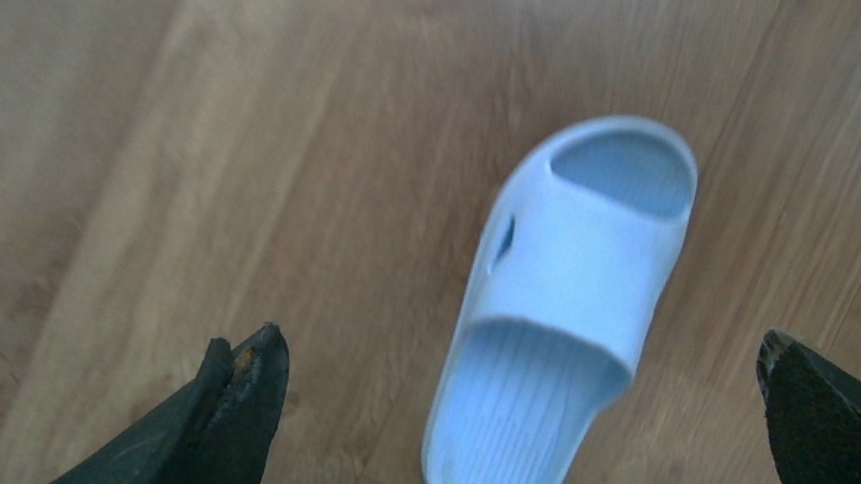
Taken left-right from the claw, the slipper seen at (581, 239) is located 4.9 cm right.
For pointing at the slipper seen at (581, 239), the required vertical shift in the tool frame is down.
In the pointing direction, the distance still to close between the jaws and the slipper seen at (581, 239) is 17.2 cm.
